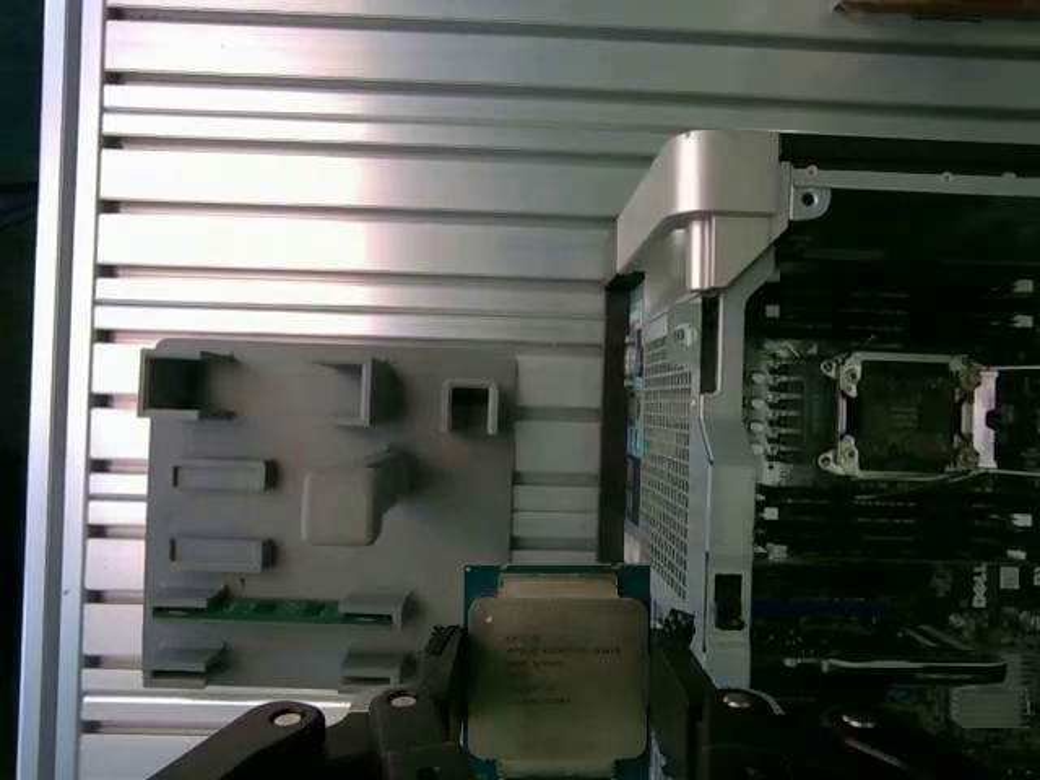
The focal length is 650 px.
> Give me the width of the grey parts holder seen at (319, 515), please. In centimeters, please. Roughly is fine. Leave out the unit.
22
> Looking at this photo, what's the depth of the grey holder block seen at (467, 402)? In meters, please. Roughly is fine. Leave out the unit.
0.37
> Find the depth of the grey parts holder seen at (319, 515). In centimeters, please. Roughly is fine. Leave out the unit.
25
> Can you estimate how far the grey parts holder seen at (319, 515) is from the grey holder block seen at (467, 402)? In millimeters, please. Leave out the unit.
141
